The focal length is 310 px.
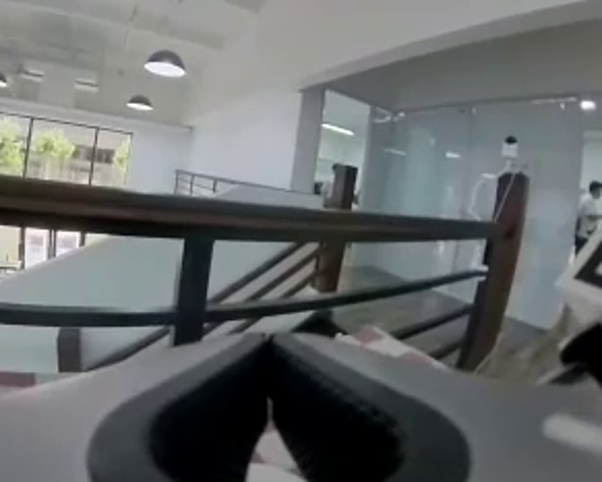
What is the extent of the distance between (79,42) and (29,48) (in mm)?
945

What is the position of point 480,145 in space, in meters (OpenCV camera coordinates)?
(2.184, -1.059, 3.430)

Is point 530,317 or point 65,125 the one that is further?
point 65,125

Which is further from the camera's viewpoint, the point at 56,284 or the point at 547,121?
the point at 547,121

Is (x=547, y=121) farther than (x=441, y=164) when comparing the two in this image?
No

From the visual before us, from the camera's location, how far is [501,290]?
157.3 centimetres

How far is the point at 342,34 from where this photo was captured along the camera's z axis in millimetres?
2368

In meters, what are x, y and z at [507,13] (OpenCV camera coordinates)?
(1.186, -1.168, 1.291)

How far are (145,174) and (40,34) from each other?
3.101 m

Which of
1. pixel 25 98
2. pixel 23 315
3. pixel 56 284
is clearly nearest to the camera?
pixel 23 315

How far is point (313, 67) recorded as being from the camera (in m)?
2.711

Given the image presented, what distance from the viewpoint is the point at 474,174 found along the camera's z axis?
139.28 inches

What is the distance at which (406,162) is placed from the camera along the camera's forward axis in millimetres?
4273

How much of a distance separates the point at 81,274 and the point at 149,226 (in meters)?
1.425

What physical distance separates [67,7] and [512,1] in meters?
5.153

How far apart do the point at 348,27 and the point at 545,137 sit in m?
2.408

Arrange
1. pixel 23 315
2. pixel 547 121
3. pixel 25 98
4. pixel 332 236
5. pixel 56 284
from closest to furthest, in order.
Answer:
pixel 23 315 < pixel 332 236 < pixel 56 284 < pixel 547 121 < pixel 25 98

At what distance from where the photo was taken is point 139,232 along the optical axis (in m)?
0.484

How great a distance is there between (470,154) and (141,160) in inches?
203.46

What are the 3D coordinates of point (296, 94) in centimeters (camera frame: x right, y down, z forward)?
(-1.9, -166.3, 329.6)

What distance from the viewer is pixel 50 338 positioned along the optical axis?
1.462m

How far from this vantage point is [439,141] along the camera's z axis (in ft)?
12.644

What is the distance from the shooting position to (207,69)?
4.963m
